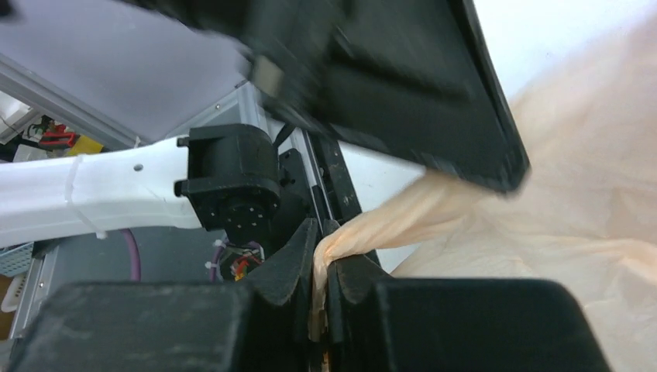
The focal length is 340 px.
What is the range offset of the point at column 182, row 129 behind the point at column 65, row 225 in mm? Answer: 312
Where along the depth axis is the point at column 446, row 74, counting from the camera in mm? Answer: 103
Tell me how far into the scene the point at column 582, row 20 sits, measured from the camera. (in mm) Answer: 330
I need to know which is nearer the camera, the point at column 187, row 99 or the point at column 636, row 177. Answer: point at column 636, row 177
The point at column 194, row 258 — depth in mm? Answer: 433
How far from the point at column 194, row 258 is the point at column 182, row 129 in mm? Answer: 252
